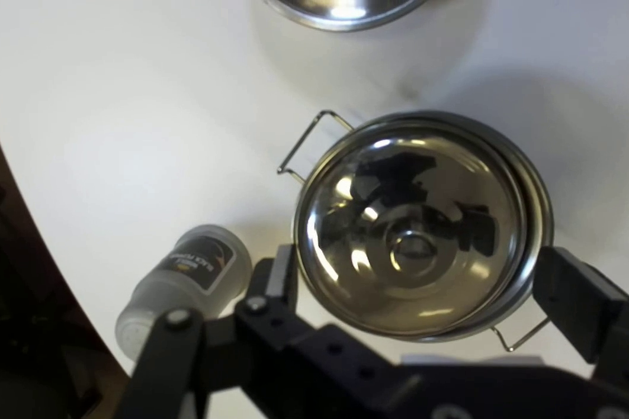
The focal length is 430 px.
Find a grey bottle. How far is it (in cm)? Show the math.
Position in the image: (195, 271)
Edge pixels: (121, 351), (239, 239)
Size in pixels = √((239 - 121)² + (351 - 239)²) = 163 px
Real size ≈ 8.0 cm
Distance from the camera = focal length · real size / size in pixels = 430 · 8.0 / 163 = 21.1 cm
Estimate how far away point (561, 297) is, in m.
0.14
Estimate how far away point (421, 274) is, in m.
0.18
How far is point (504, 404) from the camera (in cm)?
8.5
